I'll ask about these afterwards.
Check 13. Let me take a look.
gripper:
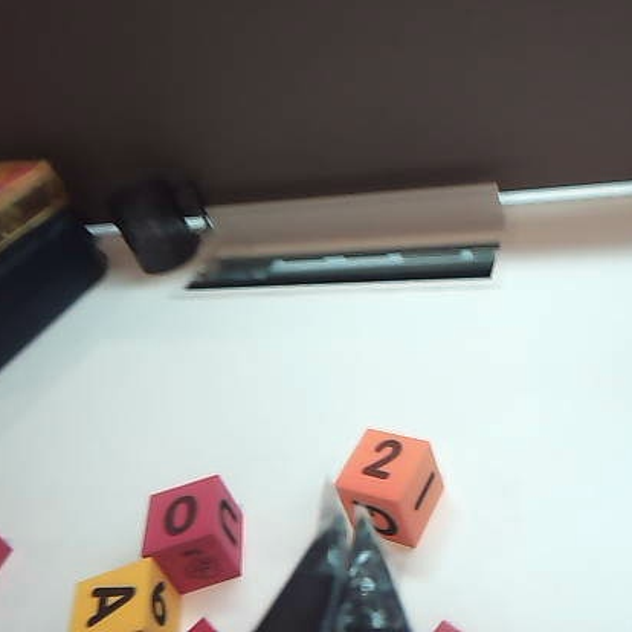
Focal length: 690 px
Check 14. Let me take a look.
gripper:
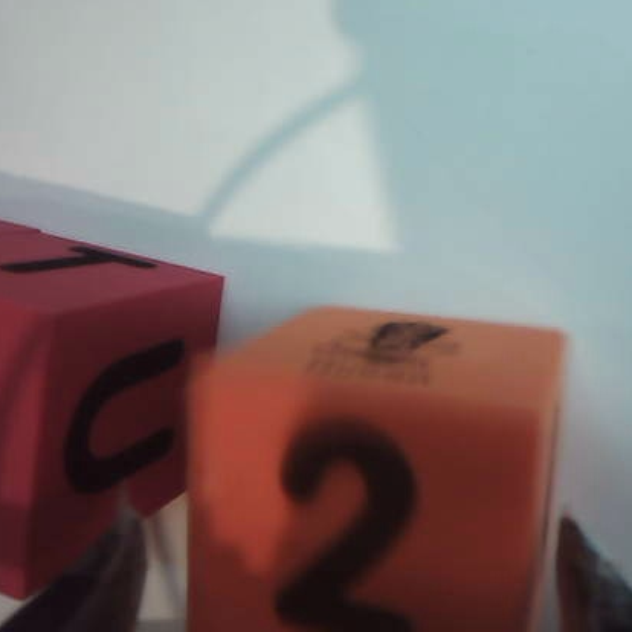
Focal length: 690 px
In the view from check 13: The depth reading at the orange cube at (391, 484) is 45.4 cm.
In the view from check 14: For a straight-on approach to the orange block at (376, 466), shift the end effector 0.4 cm right and 1.0 cm up.
